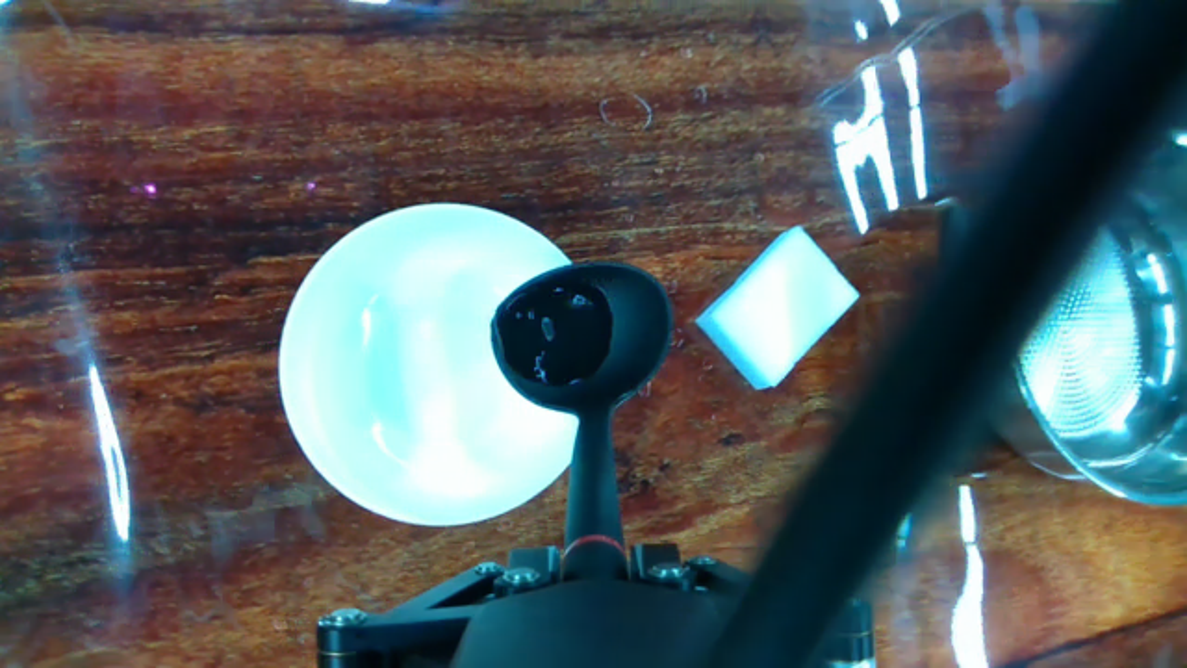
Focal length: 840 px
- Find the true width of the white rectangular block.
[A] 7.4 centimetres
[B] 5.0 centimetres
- A
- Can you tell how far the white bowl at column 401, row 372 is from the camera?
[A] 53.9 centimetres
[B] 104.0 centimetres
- A
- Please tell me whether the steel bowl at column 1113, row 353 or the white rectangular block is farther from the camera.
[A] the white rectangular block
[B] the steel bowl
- B
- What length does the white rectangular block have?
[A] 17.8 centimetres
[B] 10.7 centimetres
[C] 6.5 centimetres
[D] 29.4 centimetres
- B
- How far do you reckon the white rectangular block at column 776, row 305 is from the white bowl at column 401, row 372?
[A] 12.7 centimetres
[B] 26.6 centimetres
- B
